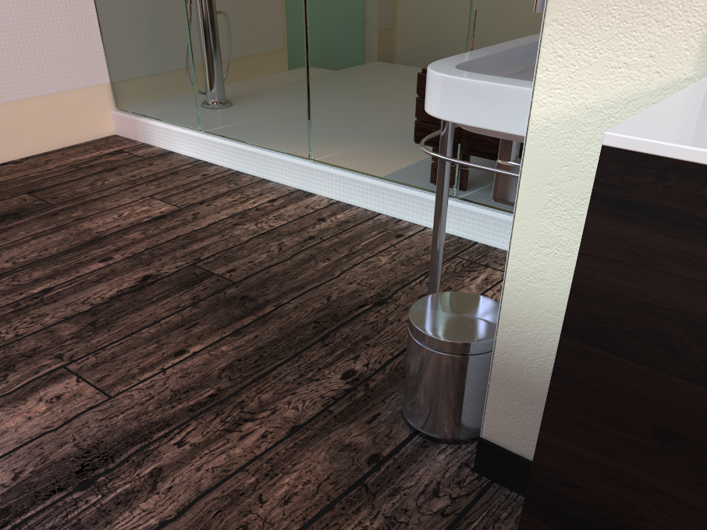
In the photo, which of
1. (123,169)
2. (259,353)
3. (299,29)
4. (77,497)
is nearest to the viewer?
(77,497)

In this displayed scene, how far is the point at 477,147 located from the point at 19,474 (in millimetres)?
1661

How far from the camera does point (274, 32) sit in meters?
2.71

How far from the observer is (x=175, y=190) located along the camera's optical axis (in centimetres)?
292

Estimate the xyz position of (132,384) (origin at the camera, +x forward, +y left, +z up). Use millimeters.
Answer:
(1703, 551, -297)

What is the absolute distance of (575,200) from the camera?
105 cm

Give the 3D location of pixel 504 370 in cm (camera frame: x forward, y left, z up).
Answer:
(128, -28, -20)

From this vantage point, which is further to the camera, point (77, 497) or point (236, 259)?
point (236, 259)

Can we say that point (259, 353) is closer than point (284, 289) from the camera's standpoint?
Yes

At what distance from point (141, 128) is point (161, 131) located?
162 millimetres

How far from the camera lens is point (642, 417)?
2.26ft

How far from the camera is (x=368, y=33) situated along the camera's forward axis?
8.01 feet

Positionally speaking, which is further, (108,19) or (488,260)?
(108,19)

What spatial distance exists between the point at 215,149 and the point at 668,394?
9.05ft

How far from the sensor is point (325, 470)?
145 centimetres

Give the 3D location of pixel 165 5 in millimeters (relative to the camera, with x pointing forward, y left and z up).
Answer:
(3050, 815, 1126)

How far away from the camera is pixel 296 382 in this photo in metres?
1.71

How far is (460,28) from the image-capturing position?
7.27 ft

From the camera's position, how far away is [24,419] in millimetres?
1583

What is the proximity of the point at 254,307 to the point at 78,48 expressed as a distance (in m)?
2.04

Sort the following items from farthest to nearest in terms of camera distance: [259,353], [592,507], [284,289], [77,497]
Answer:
[284,289], [259,353], [77,497], [592,507]

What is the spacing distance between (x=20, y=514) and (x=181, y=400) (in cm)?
43

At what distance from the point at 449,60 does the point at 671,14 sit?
586 mm
